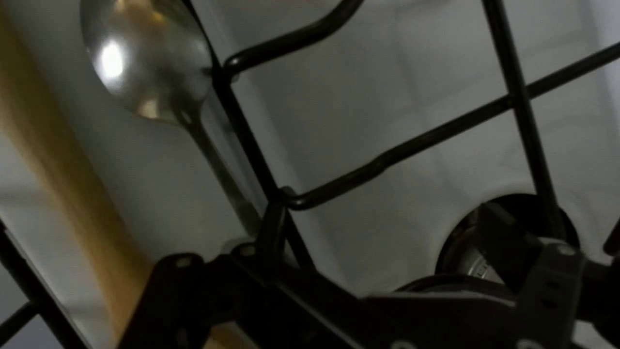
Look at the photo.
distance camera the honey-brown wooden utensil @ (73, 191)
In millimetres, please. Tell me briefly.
Depth: 141 mm.
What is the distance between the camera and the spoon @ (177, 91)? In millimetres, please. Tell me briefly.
Roughly 137 mm.
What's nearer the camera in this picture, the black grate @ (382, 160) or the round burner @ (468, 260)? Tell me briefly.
Pretty sure it's the black grate.
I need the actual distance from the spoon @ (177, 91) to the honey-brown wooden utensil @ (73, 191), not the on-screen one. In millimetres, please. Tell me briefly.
About 57 mm.
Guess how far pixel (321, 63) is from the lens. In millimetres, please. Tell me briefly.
I'd say 185 mm.
